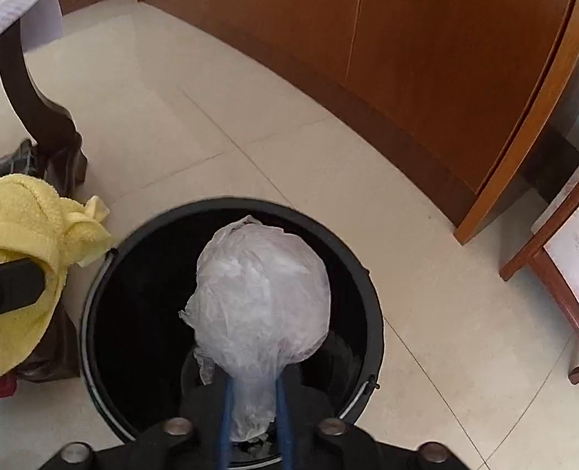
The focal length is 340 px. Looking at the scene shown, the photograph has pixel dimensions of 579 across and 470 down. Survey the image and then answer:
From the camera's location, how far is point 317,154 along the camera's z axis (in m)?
0.74

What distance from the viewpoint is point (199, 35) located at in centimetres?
116.8

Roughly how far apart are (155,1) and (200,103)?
48.90 inches

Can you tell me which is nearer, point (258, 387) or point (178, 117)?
point (258, 387)

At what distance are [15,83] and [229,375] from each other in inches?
25.77

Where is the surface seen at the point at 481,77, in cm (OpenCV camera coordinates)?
(31.4, -26.0, 43.7)

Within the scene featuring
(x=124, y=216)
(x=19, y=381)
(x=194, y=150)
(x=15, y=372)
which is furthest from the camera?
(x=194, y=150)

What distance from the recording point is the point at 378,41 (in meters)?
0.58

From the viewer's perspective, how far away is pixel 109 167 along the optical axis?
67.8 centimetres

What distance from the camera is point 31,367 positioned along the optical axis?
12.39 inches

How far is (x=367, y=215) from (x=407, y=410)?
14.29 inches

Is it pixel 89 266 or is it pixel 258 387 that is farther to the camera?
pixel 89 266

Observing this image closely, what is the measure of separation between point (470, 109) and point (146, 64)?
40.50 inches

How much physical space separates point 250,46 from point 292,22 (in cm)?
27.3

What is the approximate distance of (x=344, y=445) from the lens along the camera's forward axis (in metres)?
0.07

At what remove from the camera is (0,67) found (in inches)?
14.68

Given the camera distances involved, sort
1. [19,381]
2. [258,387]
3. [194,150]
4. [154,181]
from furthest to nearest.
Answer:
[194,150], [154,181], [19,381], [258,387]

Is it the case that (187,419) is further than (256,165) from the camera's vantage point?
No

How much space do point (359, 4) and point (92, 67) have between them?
3.366ft

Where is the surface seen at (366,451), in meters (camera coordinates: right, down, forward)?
(0.019, 0.047, 0.063)

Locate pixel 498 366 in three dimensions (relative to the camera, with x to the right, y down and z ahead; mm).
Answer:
(376, 215, 476)

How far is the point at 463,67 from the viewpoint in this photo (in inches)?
17.99

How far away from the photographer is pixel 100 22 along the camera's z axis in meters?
1.44
